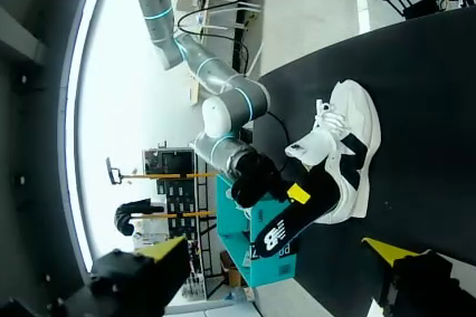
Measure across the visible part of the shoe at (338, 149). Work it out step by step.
Real size ≈ 25.0 cm
Opposite edges: (317, 100), (366, 212)
Size in the image = √((366 - 317)² + (212 - 100)²) = 122 px
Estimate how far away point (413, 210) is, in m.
0.351
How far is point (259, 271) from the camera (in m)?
0.643
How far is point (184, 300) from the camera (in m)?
2.959
